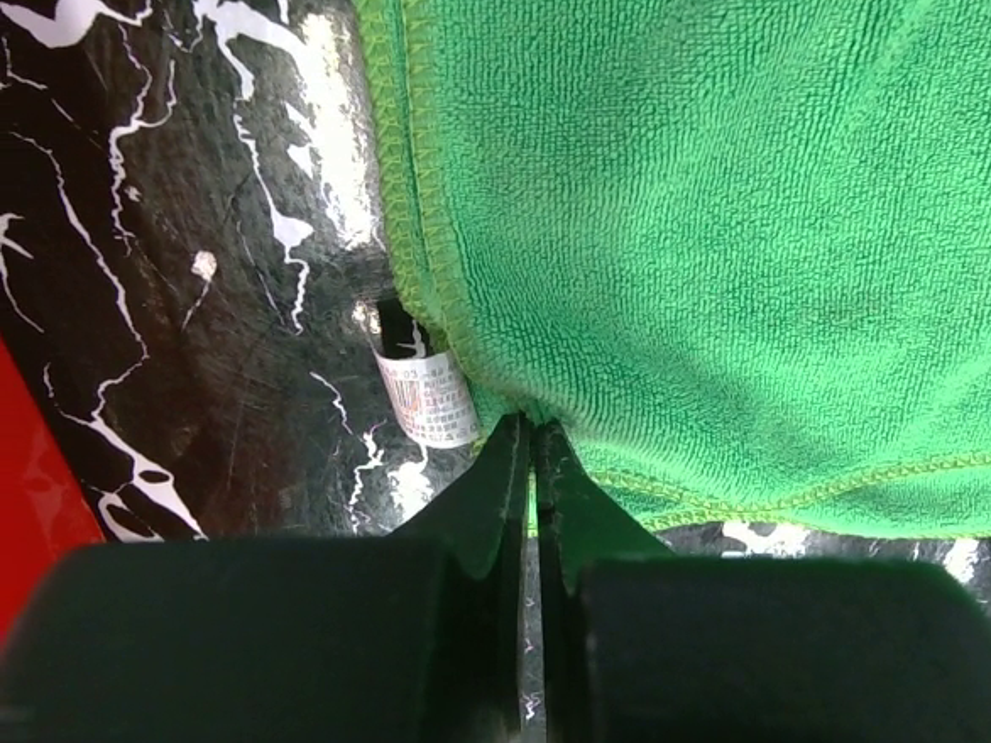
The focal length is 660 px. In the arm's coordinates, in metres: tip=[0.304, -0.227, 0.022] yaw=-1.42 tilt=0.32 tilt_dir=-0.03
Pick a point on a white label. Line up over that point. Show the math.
White label: at (427, 388)
Where the gripper would land: (533, 414)
Offset right in the image ≈ -0.024 m
Offset up in the image ≈ 0.012 m
Image right, in the arm's axes = (cos(yaw), sin(yaw)) = (cos(-1.42), sin(-1.42)) = (0.150, -0.989)
Image up, in the arm's axes = (-sin(yaw), cos(yaw)) = (0.989, 0.150)
Move = offset right × image right + offset up × image up = -0.024 × (0.150, -0.989) + 0.012 × (0.989, 0.150) = (0.008, 0.026) m
Target = tip + move = (0.304, -0.227) + (0.008, 0.026) = (0.312, -0.201) m
Distance to move = √(0.008² + 0.026²) = 0.027 m
Already lined up (within 0.02 m)? 0.027 ≥ 0.02, so no
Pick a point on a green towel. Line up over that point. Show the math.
Green towel: at (734, 202)
Where the gripper would land: (533, 414)
Offset right in the image ≈ 0.039 m
Offset up in the image ≈ 0.053 m
Image right, in the arm's axes = (cos(yaw), sin(yaw)) = (cos(-1.42), sin(-1.42)) = (0.150, -0.989)
Image up, in the arm's axes = (-sin(yaw), cos(yaw)) = (0.989, 0.150)
Move = offset right × image right + offset up × image up = 0.039 × (0.150, -0.989) + 0.053 × (0.989, 0.150) = (0.058, -0.031) m
Target = tip + move = (0.304, -0.227) + (0.058, -0.031) = (0.362, -0.258) m
Distance to move = √(0.058² + (-0.031)²) = 0.066 m
Already lined up (within 0.02 m)? 0.066 ≥ 0.02, so no
